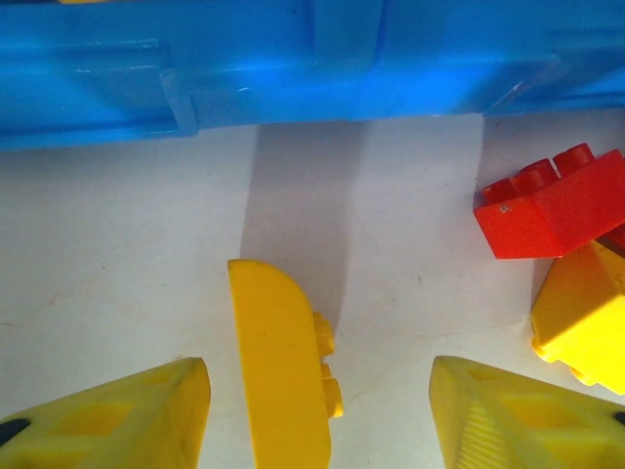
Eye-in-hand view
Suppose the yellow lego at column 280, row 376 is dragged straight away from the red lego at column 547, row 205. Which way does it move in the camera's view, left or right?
left
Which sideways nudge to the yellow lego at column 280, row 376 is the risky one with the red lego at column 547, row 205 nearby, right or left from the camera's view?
right
